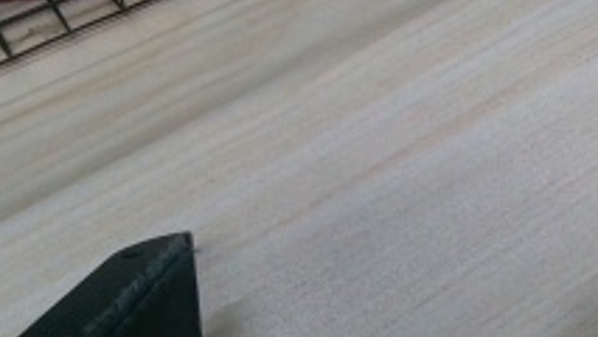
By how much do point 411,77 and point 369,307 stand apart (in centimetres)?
5.5

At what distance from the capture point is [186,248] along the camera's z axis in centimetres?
9.3

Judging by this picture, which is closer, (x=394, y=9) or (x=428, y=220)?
(x=428, y=220)

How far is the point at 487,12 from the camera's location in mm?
146

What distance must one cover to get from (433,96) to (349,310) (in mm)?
53

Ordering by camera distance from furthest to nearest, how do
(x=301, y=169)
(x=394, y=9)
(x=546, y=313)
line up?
(x=394, y=9) → (x=301, y=169) → (x=546, y=313)

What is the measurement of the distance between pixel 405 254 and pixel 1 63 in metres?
0.105

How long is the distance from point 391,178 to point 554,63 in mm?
49

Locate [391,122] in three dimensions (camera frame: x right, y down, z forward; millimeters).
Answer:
(20, -10, 132)

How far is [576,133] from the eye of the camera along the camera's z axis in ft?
0.410

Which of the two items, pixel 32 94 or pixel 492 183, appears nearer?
pixel 492 183

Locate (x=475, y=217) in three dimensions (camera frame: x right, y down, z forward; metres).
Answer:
(0.035, 0.010, 0.117)

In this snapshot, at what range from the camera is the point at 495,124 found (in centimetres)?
12.9

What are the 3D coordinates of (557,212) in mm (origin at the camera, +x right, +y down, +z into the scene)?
(52, 8, 116)

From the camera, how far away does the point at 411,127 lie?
0.131 meters

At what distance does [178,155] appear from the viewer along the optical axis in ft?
0.439

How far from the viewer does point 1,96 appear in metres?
0.149

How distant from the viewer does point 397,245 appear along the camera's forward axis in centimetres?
11.6

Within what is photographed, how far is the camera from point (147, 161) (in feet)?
0.440

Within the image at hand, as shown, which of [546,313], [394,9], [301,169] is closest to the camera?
[546,313]

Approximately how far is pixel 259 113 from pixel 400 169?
0.111 feet

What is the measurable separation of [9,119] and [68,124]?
0.045 ft
